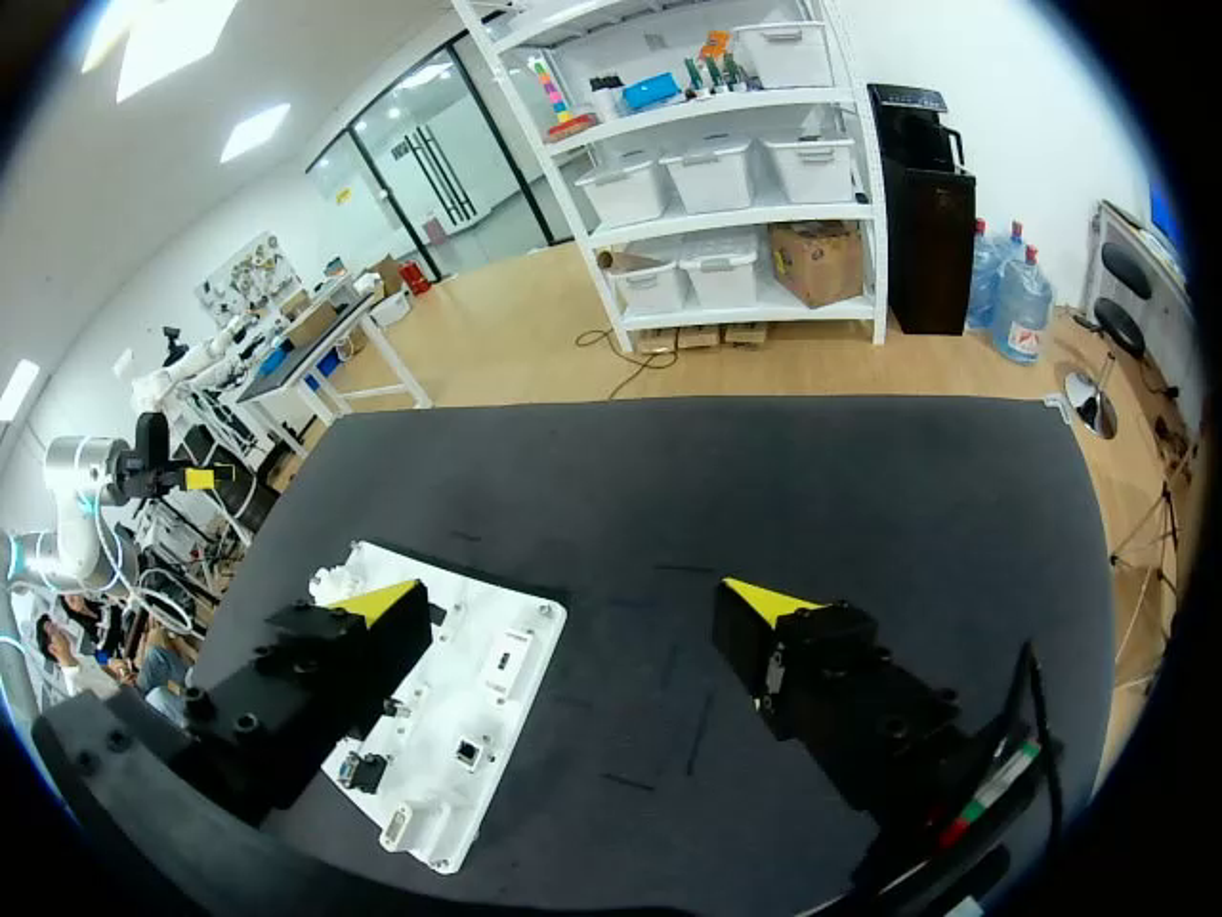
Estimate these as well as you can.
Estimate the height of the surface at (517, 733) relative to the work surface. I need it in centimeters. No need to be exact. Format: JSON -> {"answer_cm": 0}
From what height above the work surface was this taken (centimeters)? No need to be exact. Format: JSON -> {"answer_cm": 27}
